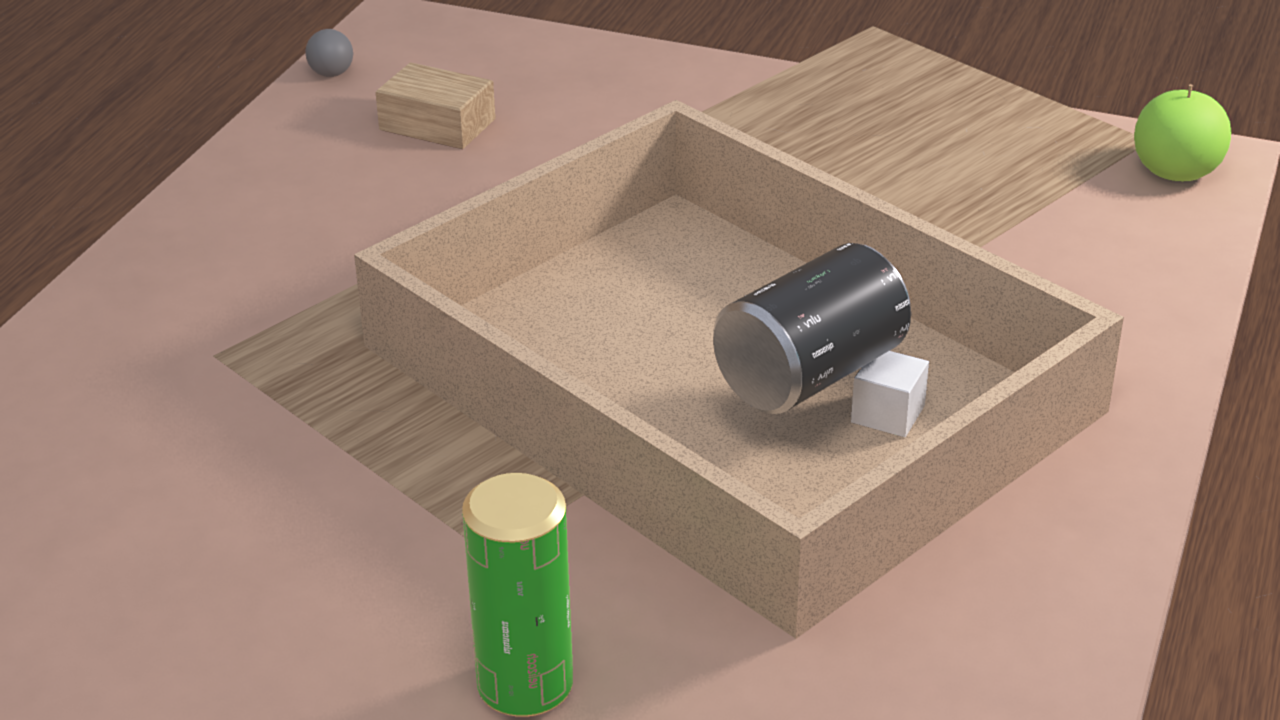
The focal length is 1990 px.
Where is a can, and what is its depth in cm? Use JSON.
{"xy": [811, 327], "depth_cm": 119.0}
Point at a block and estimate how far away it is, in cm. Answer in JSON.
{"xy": [435, 105], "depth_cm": 156.1}
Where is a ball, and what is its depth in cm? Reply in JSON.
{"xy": [329, 53], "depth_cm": 164.9}
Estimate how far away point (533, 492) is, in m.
1.023
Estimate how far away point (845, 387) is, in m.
1.310
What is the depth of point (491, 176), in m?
1.541
